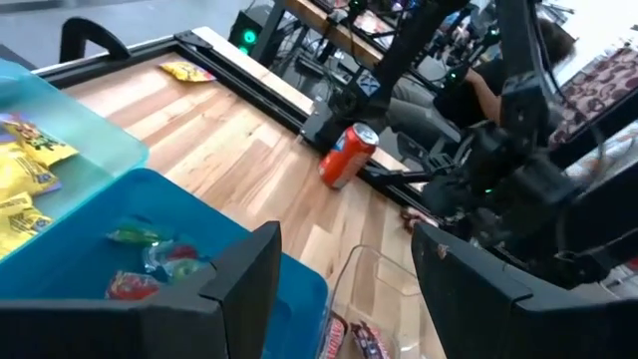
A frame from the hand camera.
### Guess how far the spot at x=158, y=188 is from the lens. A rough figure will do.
36 centimetres.

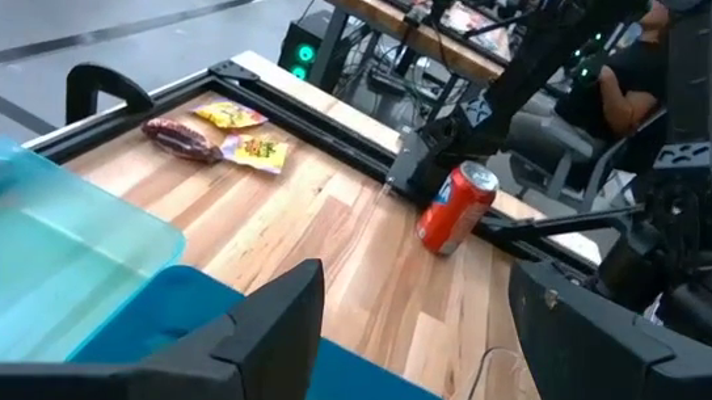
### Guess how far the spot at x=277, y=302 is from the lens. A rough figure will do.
8 centimetres.

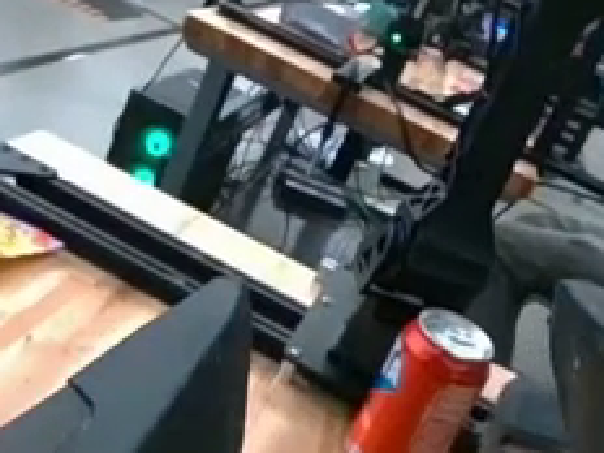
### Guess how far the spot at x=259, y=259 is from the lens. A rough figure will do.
83 centimetres.

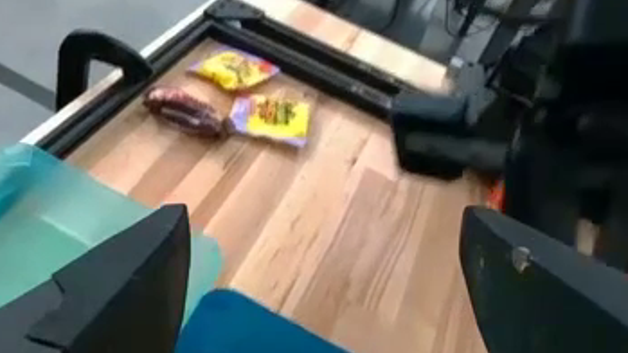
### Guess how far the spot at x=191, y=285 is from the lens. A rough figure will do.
41 centimetres.

